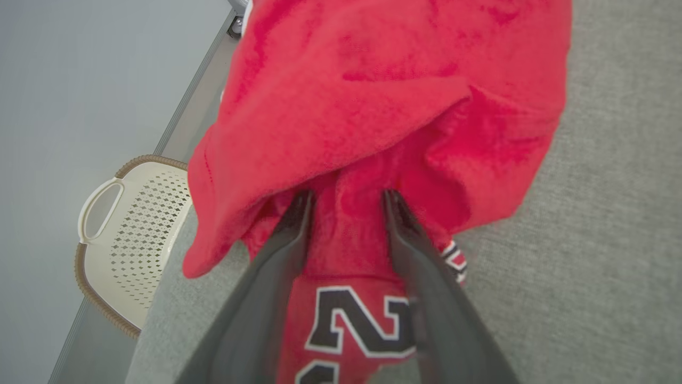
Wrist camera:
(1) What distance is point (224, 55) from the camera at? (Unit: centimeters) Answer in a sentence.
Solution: Seen from the camera, point (224, 55) lies at a depth of 56.1 cm.
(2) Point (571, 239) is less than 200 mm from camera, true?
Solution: yes
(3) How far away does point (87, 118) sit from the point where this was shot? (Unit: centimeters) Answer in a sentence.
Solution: In camera coordinates, point (87, 118) has a depth of 37.3 cm.
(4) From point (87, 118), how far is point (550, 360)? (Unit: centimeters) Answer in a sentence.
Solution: Point (87, 118) and point (550, 360) sit about 55.4 cm from each other.
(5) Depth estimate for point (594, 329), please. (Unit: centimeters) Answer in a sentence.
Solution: From the viewpoint of this photo, point (594, 329) is 7.2 cm away.
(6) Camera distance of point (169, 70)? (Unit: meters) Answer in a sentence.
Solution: Along the camera's viewing axis, point (169, 70) is 0.456 m out.
